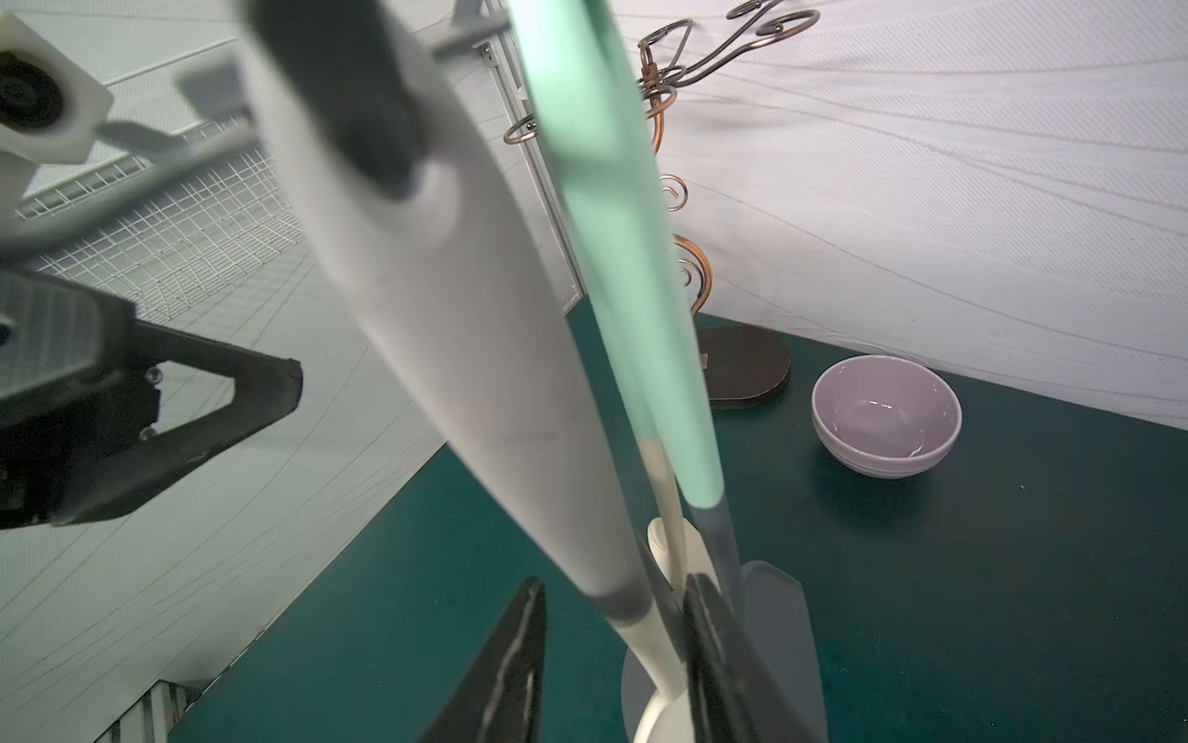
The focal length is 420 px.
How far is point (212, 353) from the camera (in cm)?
14.6
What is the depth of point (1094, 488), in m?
0.356
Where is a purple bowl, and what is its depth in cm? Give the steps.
Location: (885, 406)
Opposite edges: (886, 356), (886, 478)
Size in pixels = 478 − 356 = 122 px
Actual size ≈ 12.1 cm
Depth = focal length × actual size ÷ size in pixels = 420 × 12.1 ÷ 122 = 41.7 cm
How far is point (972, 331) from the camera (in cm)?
43.3
